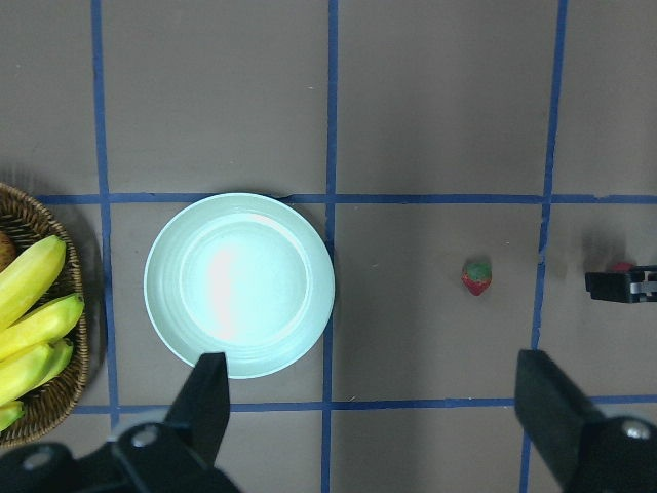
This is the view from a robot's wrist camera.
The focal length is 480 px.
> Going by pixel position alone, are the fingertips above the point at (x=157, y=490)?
Yes.
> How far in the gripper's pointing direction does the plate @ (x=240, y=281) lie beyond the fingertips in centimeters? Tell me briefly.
Roughly 34.7 cm ahead of the tips.
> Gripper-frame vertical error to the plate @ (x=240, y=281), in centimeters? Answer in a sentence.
It's 7.4 cm down in the gripper's frame.
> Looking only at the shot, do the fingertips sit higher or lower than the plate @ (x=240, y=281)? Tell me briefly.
In the shot, the fingertips appear lower than the plate @ (x=240, y=281).
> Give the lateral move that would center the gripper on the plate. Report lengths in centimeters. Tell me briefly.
12.3 cm left, roughly.
